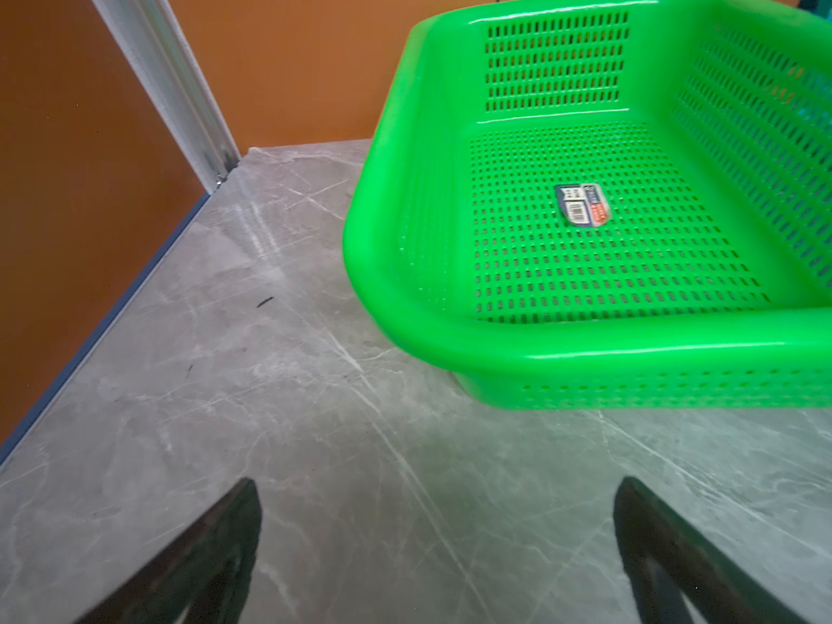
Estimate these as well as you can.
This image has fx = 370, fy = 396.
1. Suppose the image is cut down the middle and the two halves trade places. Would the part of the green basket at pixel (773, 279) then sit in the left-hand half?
Yes
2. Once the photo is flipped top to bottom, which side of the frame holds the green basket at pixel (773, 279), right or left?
Right
